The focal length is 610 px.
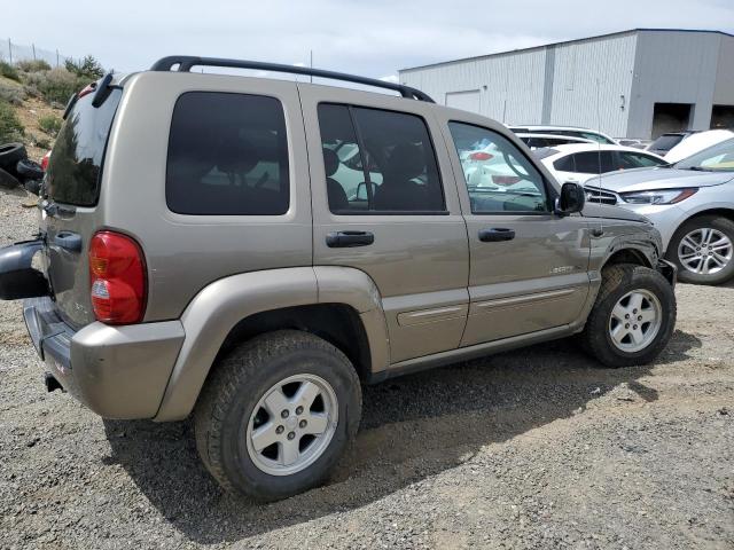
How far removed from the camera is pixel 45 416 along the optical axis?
11.5ft

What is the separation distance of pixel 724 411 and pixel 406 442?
2022mm

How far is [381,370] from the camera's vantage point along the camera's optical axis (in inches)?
124

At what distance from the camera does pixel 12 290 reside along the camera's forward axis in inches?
123

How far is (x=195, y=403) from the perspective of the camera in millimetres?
2662

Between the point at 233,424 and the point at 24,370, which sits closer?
the point at 233,424

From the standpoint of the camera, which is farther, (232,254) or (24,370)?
(24,370)

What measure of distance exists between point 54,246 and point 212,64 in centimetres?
110

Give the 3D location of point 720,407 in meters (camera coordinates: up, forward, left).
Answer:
(-0.84, 3.85, -2.23)

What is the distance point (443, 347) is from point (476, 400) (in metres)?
0.74

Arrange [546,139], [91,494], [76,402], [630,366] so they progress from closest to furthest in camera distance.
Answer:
[91,494]
[76,402]
[630,366]
[546,139]

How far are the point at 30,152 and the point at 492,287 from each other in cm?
1499

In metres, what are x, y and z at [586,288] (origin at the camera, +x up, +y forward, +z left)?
(-0.09, 4.07, -1.47)

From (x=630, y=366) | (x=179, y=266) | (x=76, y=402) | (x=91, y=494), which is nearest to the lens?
(x=179, y=266)

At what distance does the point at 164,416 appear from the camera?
2541 mm

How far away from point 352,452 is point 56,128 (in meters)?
18.4

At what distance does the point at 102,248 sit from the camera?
2332mm

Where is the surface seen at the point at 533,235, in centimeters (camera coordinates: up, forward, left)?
(24, 367, -100)

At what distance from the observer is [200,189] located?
251 cm

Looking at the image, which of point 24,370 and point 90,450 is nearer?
point 90,450

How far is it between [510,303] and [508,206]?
1.92 feet

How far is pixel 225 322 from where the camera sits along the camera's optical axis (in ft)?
8.11

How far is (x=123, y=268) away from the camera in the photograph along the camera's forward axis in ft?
7.62
